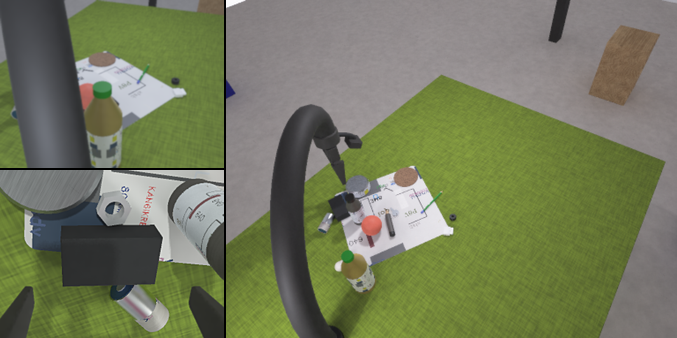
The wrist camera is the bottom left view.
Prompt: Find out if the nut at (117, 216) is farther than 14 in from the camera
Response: no

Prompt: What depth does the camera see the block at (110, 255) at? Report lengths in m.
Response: The camera is 0.232 m from the block at (110, 255).

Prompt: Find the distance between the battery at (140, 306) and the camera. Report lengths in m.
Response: The depth is 0.262 m.

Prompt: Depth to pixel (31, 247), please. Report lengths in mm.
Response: Estimated at 250 mm.

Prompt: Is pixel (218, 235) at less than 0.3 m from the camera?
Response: yes

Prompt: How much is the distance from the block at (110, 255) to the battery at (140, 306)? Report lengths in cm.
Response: Looks like 6.5 cm.

